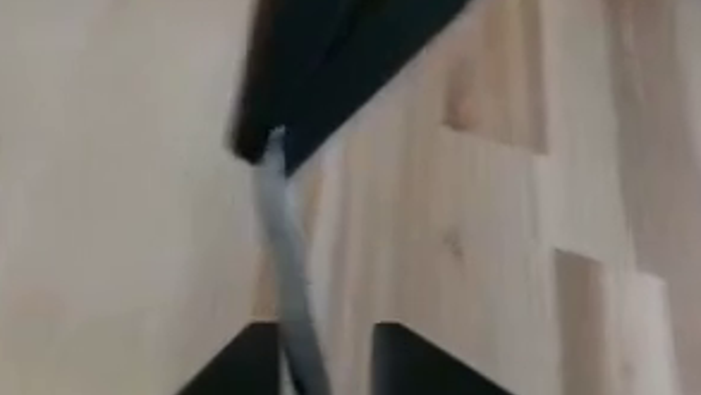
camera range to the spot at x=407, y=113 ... 11.6 inches
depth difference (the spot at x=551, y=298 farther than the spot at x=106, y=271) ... 2.1 inches
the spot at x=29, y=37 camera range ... 9.9 inches
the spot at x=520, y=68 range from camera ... 12.9 inches
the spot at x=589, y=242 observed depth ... 11.5 inches
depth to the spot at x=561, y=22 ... 13.8 inches
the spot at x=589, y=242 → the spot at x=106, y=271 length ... 6.8 inches
